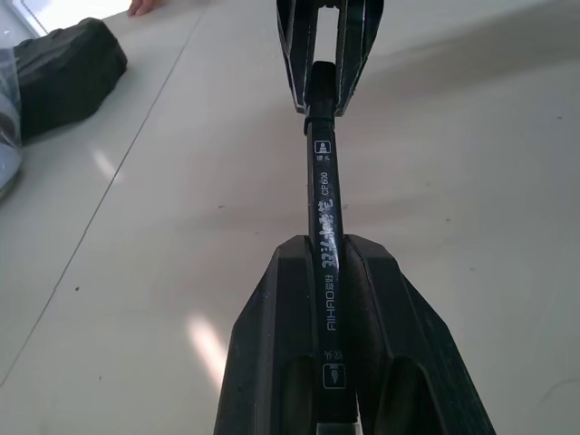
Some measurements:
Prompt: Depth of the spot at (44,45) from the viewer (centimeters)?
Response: Depth: 42.2 centimetres.

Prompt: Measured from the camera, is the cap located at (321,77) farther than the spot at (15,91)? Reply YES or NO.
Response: NO

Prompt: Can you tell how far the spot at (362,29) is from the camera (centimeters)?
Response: Depth: 12.5 centimetres.

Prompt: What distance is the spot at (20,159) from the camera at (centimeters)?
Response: I'd say 35.7 centimetres.

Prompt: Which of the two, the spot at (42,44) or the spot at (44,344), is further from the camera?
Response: The spot at (42,44) is deeper.

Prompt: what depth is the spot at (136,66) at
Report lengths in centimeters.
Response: Around 46.3 centimetres.

